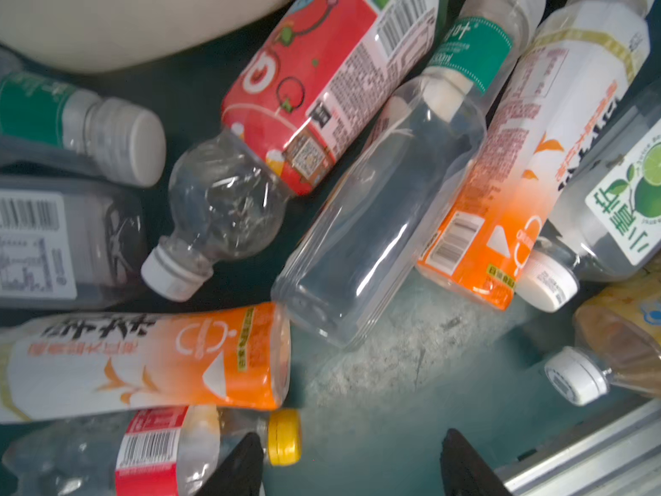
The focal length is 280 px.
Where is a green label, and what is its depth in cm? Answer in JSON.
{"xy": [472, 50], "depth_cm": 14.0}
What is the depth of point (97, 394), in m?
0.15
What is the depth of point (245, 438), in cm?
9.0
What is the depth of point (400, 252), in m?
0.15
